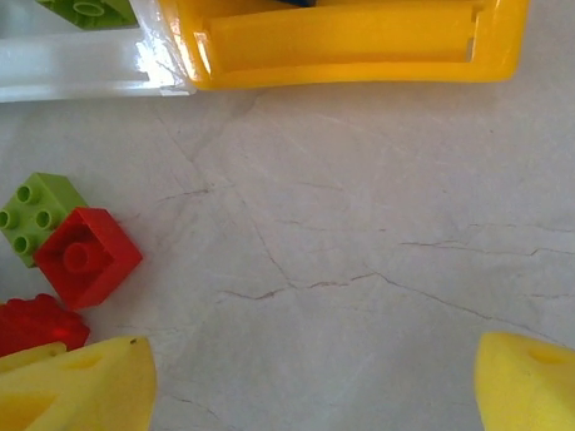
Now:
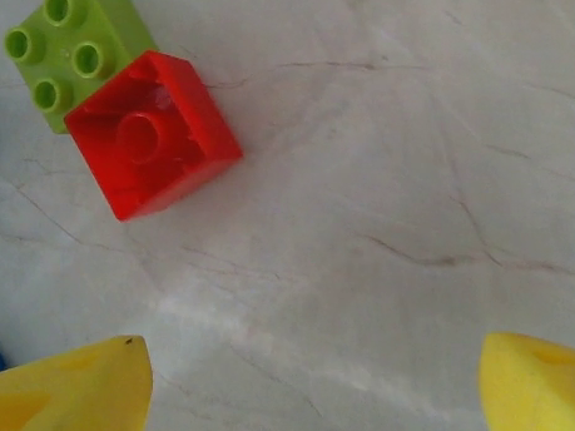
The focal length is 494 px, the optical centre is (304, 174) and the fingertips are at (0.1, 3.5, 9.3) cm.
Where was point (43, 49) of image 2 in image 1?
[17, 219]
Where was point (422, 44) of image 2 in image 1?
[231, 173]
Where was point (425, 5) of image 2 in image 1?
[228, 152]
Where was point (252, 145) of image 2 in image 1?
[148, 251]
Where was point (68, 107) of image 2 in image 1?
[34, 249]
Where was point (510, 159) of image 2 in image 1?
[289, 226]
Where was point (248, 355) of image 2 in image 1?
[168, 389]
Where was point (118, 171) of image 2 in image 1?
[66, 280]
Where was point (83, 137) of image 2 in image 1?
[44, 265]
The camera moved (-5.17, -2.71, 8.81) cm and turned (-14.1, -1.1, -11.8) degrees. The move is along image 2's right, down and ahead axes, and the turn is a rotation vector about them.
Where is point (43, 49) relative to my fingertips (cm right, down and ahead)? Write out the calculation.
Same point in image 1: (17, 219)
Lens distortion: small
With the camera's turn undone = (17, 219) rotated by (14.1, 1.1, 11.8) degrees = (33, 38)
Parallax in y = 38 - 49 = -11 px
Pixels from centre = 38 - 174 = -136 px
Depth = (focal length * move down - pixels from centre * move ahead) / parallax = (494 * (-2.71) - (-136) * 8.81) / (-11) = (-1338.74 - (-1198.16)) / (-11) = -140.58 / (-11) = 12.8 cm
Right of the camera = (x - centre x) * depth / focal length = (43 - 304) * 12.8 / 494 = -6.8 cm
Down from the camera = (y - centre y) * depth / focal length = (49 - 174) * 12.8 / 494 = -3.2 cm
Offset = (right, down, depth) - fingertips = (-6.8, -3.2, 12.8) - (0.1, 3.5, 9.3) = (-6.9, -6.7, 3.5) cm
Between the fingers? no
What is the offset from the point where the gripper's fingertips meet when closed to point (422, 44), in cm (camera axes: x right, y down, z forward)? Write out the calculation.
Same point in image 1: (231, 173)
Lens distortion: small
With the camera's turn undone = (231, 173) rotated by (14.1, 1.1, 11.8) degrees = (253, 35)
Parallax in x = 253 - 422 = -169 px
Pixels from centre = 253 - 304 = -51 px
Depth = (focal length * move right - pixels from centre * move ahead) / parallax = (494 * (-5.17) - (-51) * 8.81) / (-169) = (-2553.98 - (-449.31)) / (-169) = -2104.67 / (-169) = 12.5 cm
Right of the camera = (x - centre x) * depth / focal length = (422 - 304) * 12.5 / 494 = 3.0 cm
Down from the camera = (y - centre y) * depth / focal length = (44 - 174) * 12.5 / 494 = -3.3 cm
Offset = (right, down, depth) - fingertips = (3.0, -3.3, 12.5) - (0.1, 3.5, 9.3) = (2.9, -6.8, 3.2) cm
Between the fingers? no
